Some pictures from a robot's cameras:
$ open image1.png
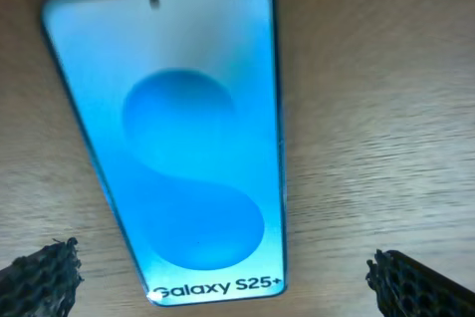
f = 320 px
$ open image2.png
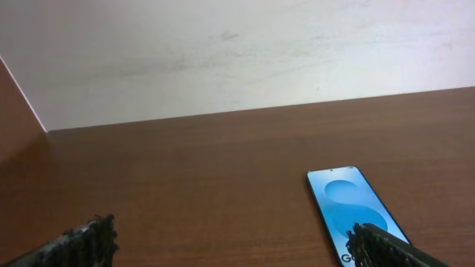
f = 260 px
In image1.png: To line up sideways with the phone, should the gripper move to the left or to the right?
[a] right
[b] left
b

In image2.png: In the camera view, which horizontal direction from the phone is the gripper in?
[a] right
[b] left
b

